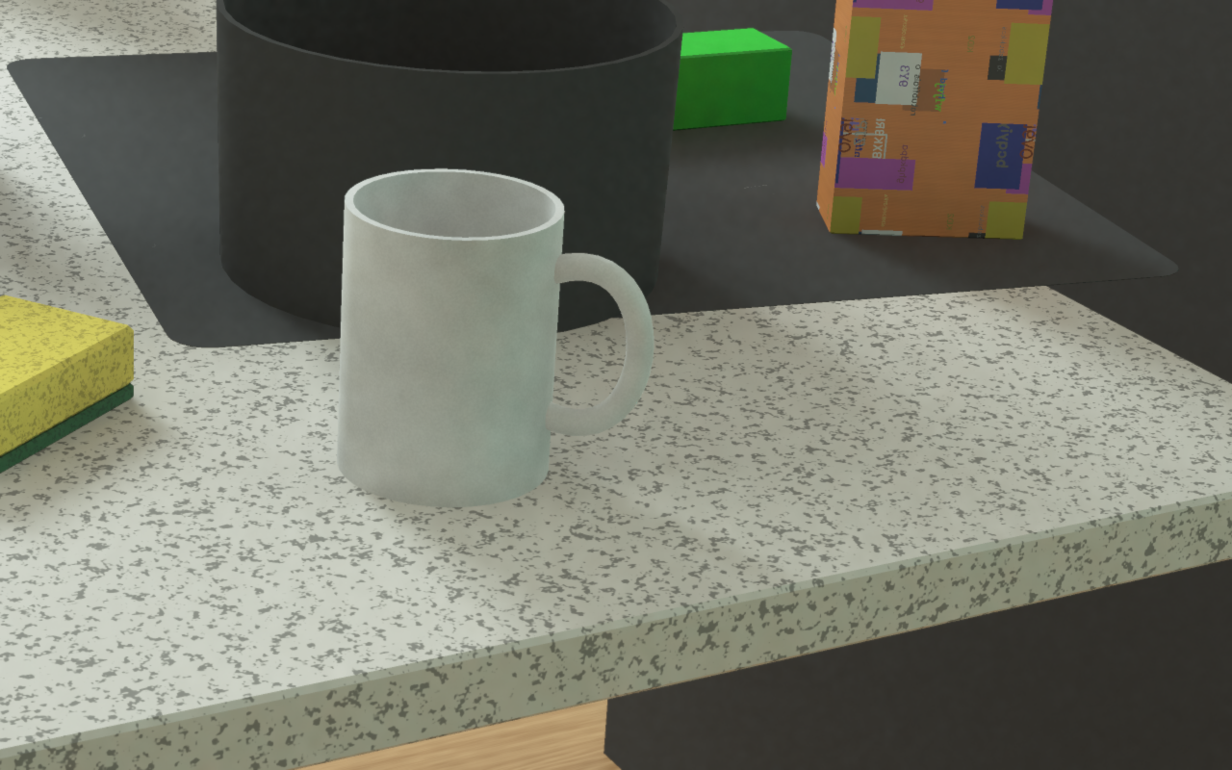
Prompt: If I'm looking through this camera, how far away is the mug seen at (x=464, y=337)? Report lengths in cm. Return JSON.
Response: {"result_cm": 97.4}

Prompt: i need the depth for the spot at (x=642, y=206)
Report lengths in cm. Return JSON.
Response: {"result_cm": 118.0}

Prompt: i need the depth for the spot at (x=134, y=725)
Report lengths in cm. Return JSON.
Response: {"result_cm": 84.2}

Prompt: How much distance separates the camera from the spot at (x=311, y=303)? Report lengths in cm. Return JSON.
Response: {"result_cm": 115.6}

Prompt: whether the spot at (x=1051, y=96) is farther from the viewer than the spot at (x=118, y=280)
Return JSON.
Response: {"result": true}

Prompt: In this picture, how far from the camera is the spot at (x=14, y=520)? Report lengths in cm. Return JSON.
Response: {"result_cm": 96.6}

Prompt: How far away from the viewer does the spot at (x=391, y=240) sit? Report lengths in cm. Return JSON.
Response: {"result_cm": 96.6}

